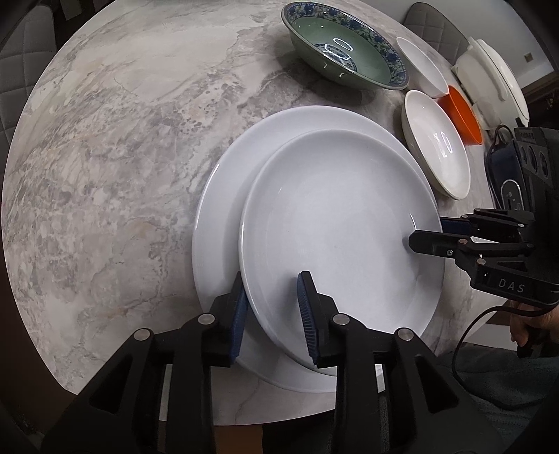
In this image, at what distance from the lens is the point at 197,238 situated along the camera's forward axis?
0.369 ft

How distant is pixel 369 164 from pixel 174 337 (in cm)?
17.0

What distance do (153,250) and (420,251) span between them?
0.20 meters

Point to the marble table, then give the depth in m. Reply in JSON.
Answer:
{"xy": [122, 157], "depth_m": 0.128}

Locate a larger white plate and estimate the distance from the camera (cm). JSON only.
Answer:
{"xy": [217, 210], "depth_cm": 11.7}

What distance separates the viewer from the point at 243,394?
0.13 m

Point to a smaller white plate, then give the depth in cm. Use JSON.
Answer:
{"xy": [332, 217], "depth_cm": 14.7}

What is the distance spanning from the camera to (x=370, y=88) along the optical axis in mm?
153

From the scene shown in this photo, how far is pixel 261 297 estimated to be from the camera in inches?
4.43

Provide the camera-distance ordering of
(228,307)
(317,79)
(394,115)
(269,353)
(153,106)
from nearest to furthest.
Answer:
1. (228,307)
2. (269,353)
3. (153,106)
4. (317,79)
5. (394,115)

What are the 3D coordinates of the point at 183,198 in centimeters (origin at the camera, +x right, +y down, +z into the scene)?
(-6.2, -1.8, 13.8)

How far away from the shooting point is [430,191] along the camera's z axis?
169 mm

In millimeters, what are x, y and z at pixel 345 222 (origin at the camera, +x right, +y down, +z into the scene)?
(52, -1, 150)

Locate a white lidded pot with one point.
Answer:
[489, 77]

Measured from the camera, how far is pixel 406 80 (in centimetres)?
15.5

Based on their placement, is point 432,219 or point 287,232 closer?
point 287,232

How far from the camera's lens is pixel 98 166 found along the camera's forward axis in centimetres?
12.2

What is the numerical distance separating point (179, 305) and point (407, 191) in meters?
0.20

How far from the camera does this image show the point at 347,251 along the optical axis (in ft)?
0.49

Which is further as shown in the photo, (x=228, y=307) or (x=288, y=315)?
(x=288, y=315)

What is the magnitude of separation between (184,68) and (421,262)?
283 millimetres
